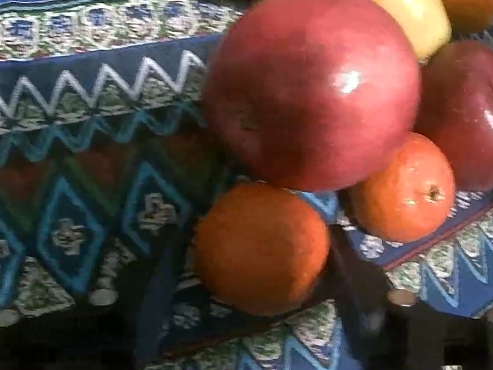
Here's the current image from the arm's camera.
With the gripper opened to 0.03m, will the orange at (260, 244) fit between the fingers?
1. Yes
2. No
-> 2
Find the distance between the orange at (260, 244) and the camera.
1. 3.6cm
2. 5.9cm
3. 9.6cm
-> 3
